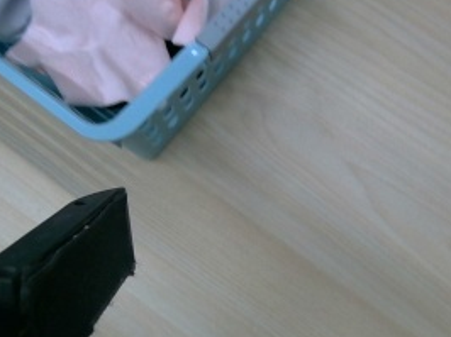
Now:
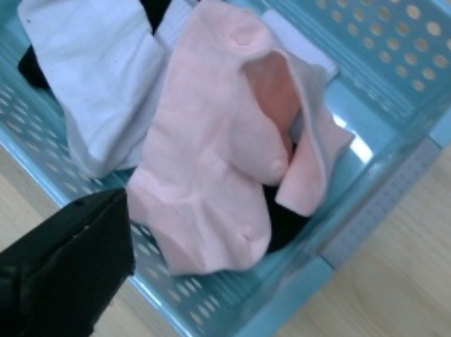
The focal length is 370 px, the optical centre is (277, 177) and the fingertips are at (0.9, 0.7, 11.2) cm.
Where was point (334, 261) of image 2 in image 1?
[208, 42]
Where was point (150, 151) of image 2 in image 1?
[40, 3]
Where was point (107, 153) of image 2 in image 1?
out of view
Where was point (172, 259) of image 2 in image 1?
[67, 91]
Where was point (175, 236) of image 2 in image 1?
[71, 74]
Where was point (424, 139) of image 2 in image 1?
out of view
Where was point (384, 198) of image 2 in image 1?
out of view
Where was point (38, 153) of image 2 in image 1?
out of view
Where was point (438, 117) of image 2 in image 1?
out of view
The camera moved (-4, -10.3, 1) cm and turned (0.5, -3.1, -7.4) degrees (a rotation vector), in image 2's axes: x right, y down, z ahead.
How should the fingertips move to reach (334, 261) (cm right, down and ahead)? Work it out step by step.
Match in image 1: (208, 42)
Lens distortion: small
With the camera's turn undone = (208, 42) rotated by (-0.5, 3.1, 7.4) degrees = (246, 40)
Shift in y = 40 − 261 = -221 px
Pixels from centre = 40 − 177 = -137 px
Depth = (focal length × move down − pixels from centre × move ahead) / shift = (370 × (-10.3) − (-137) × 1) / (-221) = (-3811 − (-137)) / (-221) = -3674 / (-221) = 16.6 cm
Right of the camera = (x − centre x) × depth / focal length = (334 − 277) × 16.6 / 370 = 2.6 cm
Down from the camera = (y − centre y) × depth / focal length = (261 − 177) × 16.6 / 370 = 3.8 cm
From the fingertips = (right, down, depth) − fingertips = (2.6, 3.8, 16.6) − (0.9, 0.7, 11.2) = (1.7, 3.1, 5.4) cm
Is that point where the fingertips would close? no
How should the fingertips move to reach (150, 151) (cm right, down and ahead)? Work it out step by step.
Match in image 1: (40, 3)
Lens distortion: small
With the camera's turn undone = (40, 3) rotated by (-0.5, 3.1, 7.4) degrees = (91, -15)
Shift in y = -15 − 151 = -166 px
Pixels from centre = -15 − 177 = -192 px
Depth = (focal length × move down − pixels from centre × move ahead) / shift = (370 × (-10.3) − (-192) × 1) / (-166) = (-3811 − (-192)) / (-166) = -3619 / (-166) = 21.8 cm
Right of the camera = (x − centre x) × depth / focal length = (150 − 277) × 21.8 / 370 = -7.5 cm
Down from the camera = (y − centre y) × depth / focal length = (151 − 177) × 21.8 / 370 = -1.5 cm
From the fingertips = (right, down, depth) − fingertips = (-7.5, -1.5, 21.8) − (0.9, 0.7, 11.2) = (-8.4, -2.2, 10.6) cm
Is that point where the fingertips would close? no
